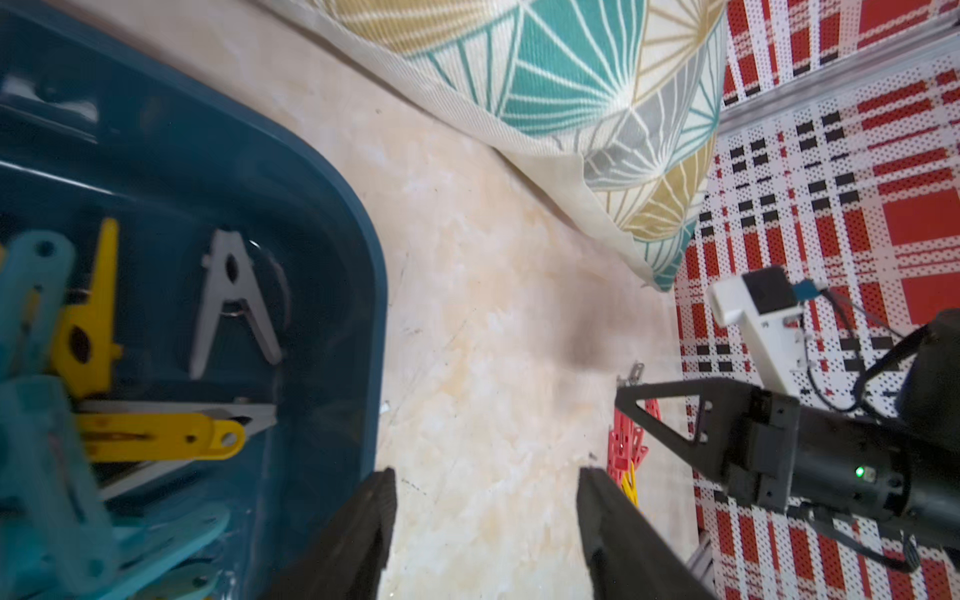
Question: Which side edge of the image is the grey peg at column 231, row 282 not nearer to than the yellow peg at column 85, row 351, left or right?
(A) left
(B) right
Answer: (A) left

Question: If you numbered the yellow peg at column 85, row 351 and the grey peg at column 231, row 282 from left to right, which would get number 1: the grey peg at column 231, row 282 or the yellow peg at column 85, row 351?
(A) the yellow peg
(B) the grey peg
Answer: (A) the yellow peg

